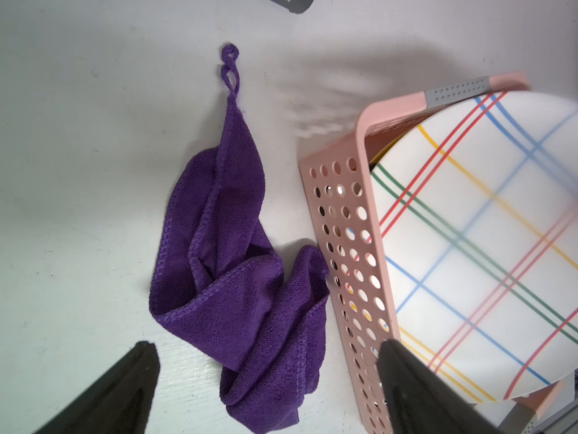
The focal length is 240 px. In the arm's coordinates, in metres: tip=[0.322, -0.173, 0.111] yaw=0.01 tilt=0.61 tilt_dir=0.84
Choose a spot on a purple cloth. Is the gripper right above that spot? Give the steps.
Purple cloth: pixel (228, 293)
Spot straight below the gripper: (222, 291)
Offset right in the image ≈ 0.004 m
Offset up in the image ≈ -0.002 m
Image right, in the arm's axes = (cos(yaw), sin(yaw)) = (cos(0.01), sin(0.01)) = (1.000, 0.010)
Image up, in the arm's axes = (-sin(yaw), cos(yaw)) = (-0.010, 1.000)
Move = offset right * image right + offset up * image up = 0.004 * (1.000, 0.010) + (-0.002) * (-0.010, 1.000) = (0.004, -0.002) m
Goal = tip + move = (0.322, -0.173) + (0.004, -0.002) = (0.326, -0.175) m
Distance to move = sqrt(0.004^2 + (-0.002)^2) = 0.004 m
Lined up (within 0.02 m)? 0.004 < 0.02, so yes
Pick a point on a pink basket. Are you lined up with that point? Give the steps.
Pink basket: pixel (396, 105)
Spot straight below the gripper: (222, 291)
Offset right in the image ≈ 0.096 m
Offset up in the image ≈ 0.111 m
Image right, in the arm's axes = (cos(yaw), sin(yaw)) = (cos(0.01), sin(0.01)) = (1.000, 0.010)
Image up, in the arm's axes = (-sin(yaw), cos(yaw)) = (-0.010, 1.000)
Move = offset right * image right + offset up * image up = 0.096 * (1.000, 0.010) + 0.111 * (-0.010, 1.000) = (0.095, 0.112) m
Goal = tip + move = (0.322, -0.173) + (0.095, 0.112) = (0.417, -0.061) m
Distance to move = sqrt(0.095^2 + 0.112^2) = 0.147 m
Lined up (within 0.02 m)? 0.147 >= 0.02, so no
